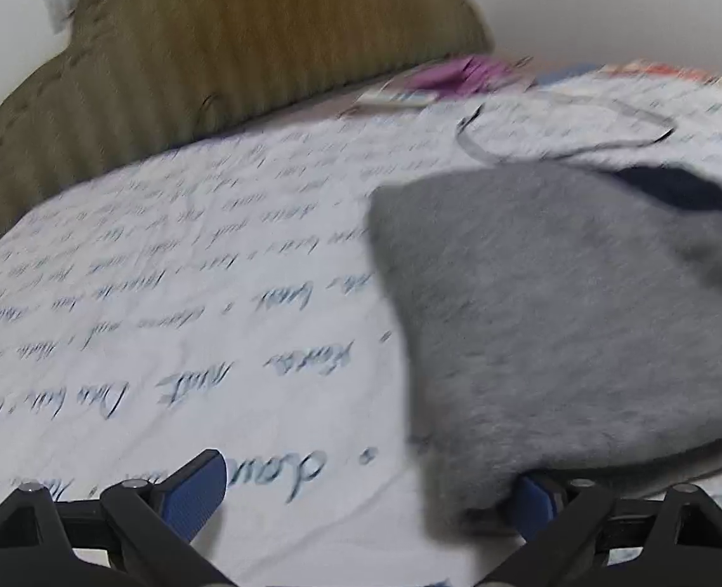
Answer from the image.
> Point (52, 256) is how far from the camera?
45.9 cm
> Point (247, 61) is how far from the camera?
111.2 cm
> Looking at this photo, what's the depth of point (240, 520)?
15.3 cm
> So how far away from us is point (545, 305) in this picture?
18.4 cm
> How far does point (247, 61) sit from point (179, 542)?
125.8 cm
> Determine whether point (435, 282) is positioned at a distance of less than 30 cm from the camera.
Yes
